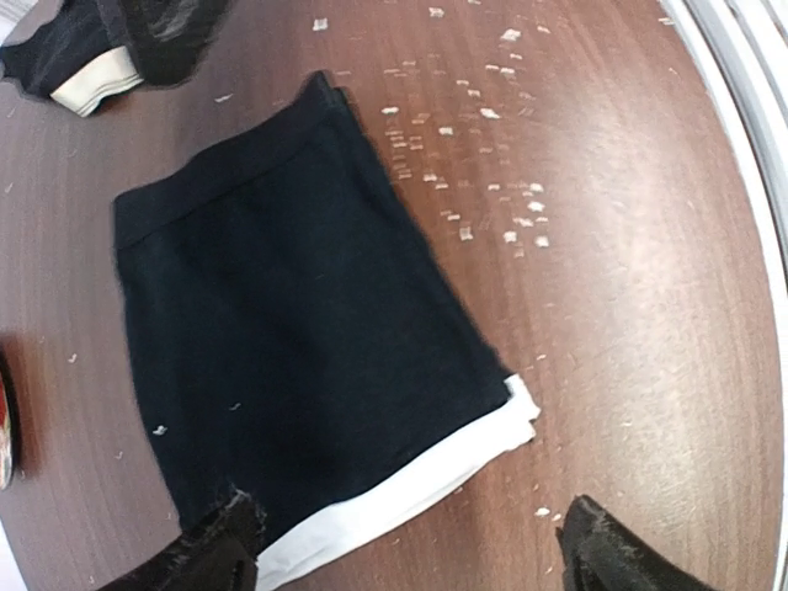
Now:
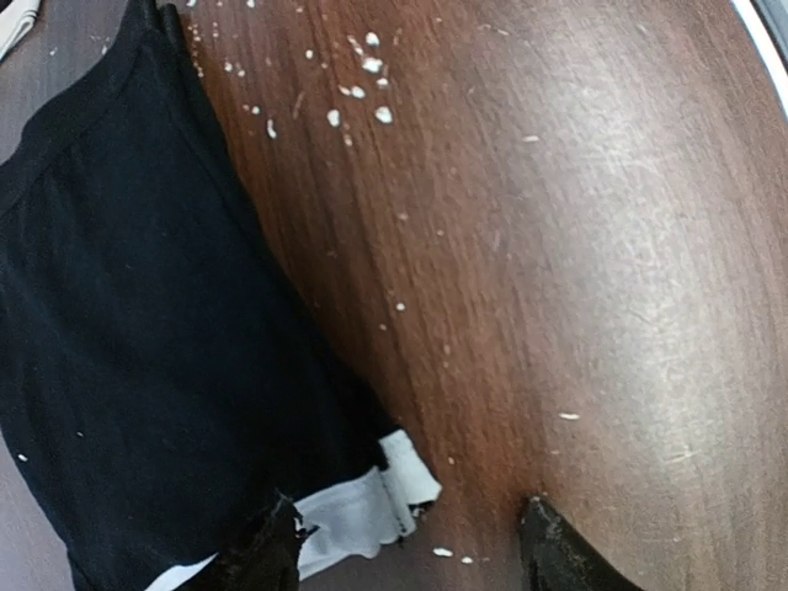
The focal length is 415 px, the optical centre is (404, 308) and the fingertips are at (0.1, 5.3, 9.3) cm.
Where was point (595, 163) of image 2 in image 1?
[653, 286]
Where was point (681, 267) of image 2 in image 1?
[692, 345]
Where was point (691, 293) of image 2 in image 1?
[696, 360]
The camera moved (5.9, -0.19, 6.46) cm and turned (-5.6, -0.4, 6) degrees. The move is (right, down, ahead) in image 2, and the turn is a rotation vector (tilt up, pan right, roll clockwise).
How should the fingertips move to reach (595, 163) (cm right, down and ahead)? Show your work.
In image 1: (653, 286)
Lens distortion: too large to triangulate
Depth by eye ≈ 8.4 cm
Right of the camera ≈ 4.3 cm
Down from the camera ≈ -3.3 cm
Offset = (right, down, depth) − fingertips = (4.3, -3.3, 8.4) − (0.1, 5.3, 9.3) = (4.2, -8.6, -0.9) cm
Would closing now pinch that exact spot? no
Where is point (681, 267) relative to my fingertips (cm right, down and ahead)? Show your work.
In image 1: (692, 345)
Lens distortion: too large to triangulate
Depth by eye ≈ 8.1 cm
Right of the camera ≈ 6.4 cm
Down from the camera ≈ -0.9 cm
Offset = (right, down, depth) − fingertips = (6.4, -0.9, 8.1) − (0.1, 5.3, 9.3) = (6.3, -6.2, -1.2) cm
Would closing now pinch that exact spot? no
